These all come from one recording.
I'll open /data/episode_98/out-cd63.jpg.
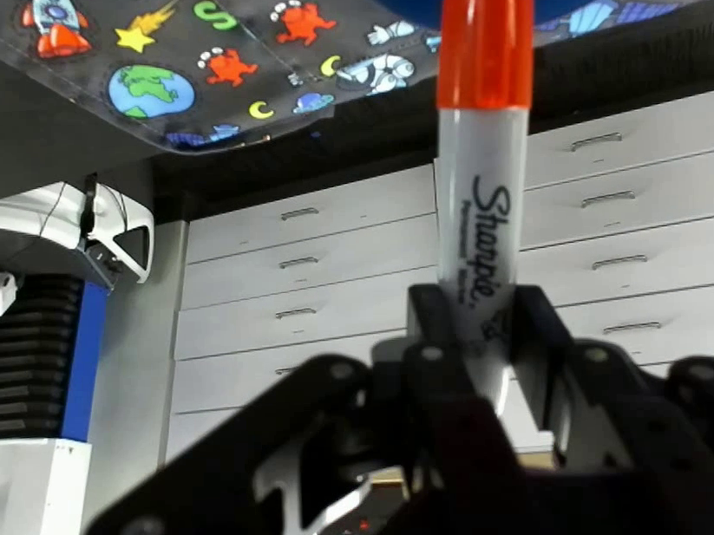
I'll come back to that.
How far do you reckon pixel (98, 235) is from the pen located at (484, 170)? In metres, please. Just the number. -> 1.74
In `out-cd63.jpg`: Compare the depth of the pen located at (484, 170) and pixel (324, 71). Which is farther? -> pixel (324, 71)
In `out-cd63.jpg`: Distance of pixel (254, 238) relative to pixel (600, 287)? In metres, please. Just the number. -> 1.09
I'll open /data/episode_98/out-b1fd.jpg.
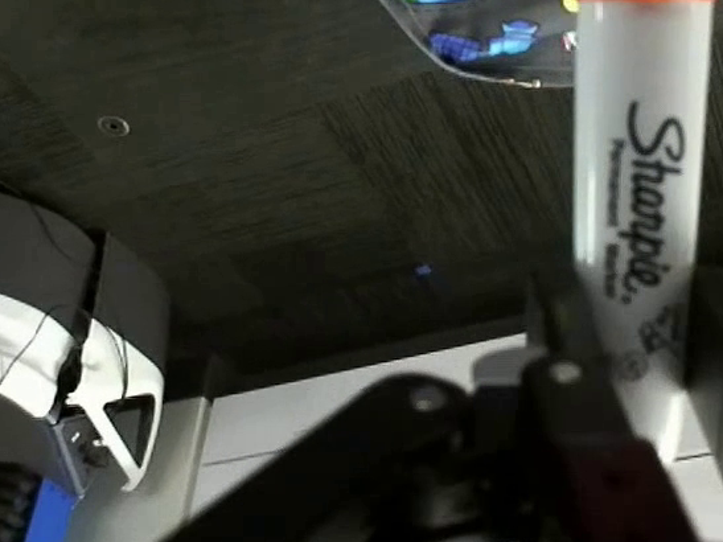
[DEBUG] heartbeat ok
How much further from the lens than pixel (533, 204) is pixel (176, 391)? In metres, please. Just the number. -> 0.58
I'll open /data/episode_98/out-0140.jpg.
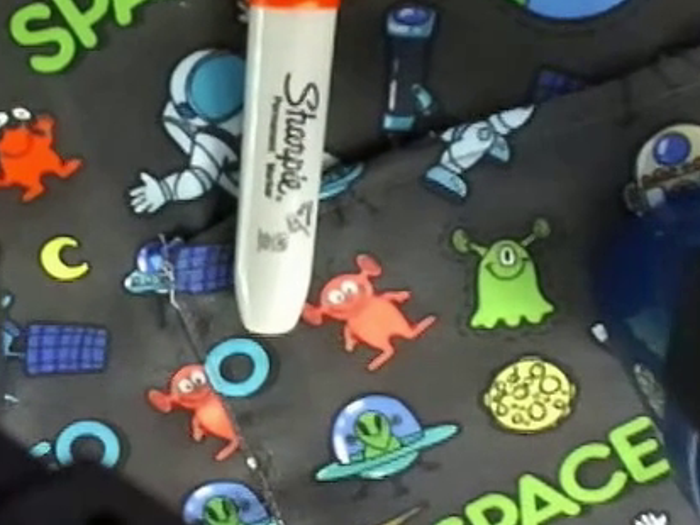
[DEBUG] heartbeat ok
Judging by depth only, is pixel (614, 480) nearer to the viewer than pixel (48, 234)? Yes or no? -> no
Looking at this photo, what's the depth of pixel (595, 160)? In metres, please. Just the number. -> 0.34
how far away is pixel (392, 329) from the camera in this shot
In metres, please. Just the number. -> 0.35
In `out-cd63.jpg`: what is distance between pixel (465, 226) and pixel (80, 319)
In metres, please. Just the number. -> 1.96
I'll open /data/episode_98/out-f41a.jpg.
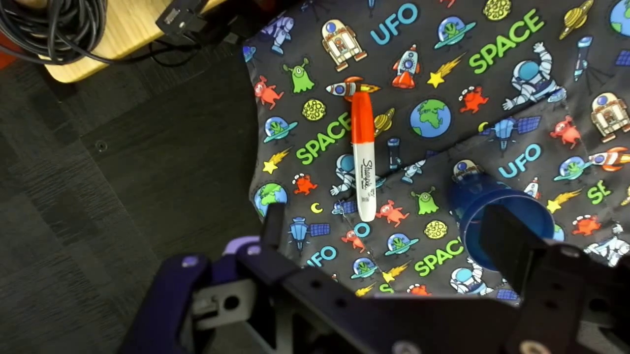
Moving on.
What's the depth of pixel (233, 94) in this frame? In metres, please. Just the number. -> 0.38
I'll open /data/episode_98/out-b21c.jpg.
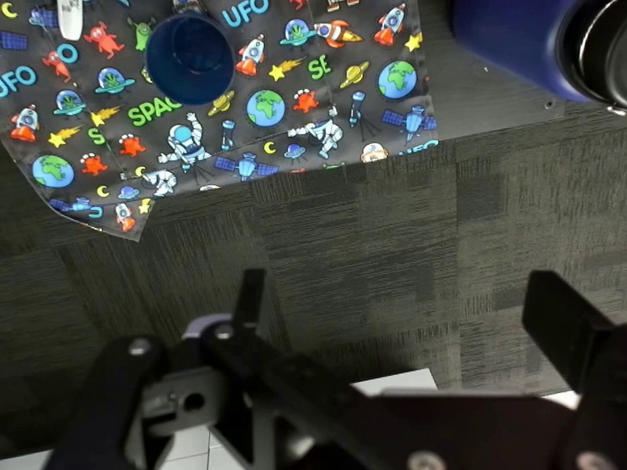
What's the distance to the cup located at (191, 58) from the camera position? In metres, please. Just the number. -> 0.48
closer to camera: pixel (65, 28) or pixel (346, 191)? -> pixel (65, 28)
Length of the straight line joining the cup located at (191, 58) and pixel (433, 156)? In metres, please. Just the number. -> 1.06
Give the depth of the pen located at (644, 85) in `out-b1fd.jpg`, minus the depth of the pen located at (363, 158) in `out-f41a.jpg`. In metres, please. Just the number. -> -0.22
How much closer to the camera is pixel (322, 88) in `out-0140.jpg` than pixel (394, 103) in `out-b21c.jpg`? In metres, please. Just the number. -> 0.21
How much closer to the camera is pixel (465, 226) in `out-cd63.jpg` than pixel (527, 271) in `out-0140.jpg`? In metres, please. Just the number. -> 0.21
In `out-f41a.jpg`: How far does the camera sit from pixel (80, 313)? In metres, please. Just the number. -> 1.46
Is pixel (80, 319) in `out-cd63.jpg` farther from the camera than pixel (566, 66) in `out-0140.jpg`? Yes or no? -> yes
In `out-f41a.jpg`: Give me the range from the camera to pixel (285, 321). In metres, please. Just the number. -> 0.10
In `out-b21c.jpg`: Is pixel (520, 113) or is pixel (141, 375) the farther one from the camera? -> pixel (520, 113)
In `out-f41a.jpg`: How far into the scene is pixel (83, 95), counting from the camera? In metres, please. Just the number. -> 1.19
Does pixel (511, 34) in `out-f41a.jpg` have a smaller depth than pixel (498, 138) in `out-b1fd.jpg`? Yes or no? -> yes
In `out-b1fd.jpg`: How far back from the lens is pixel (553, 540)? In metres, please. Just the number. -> 0.10
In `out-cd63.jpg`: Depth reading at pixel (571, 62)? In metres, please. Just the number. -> 1.50
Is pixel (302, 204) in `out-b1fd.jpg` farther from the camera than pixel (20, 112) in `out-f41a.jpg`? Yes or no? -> yes
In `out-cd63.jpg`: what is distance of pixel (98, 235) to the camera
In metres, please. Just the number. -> 1.72
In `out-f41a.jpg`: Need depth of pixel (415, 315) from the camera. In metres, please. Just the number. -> 0.09
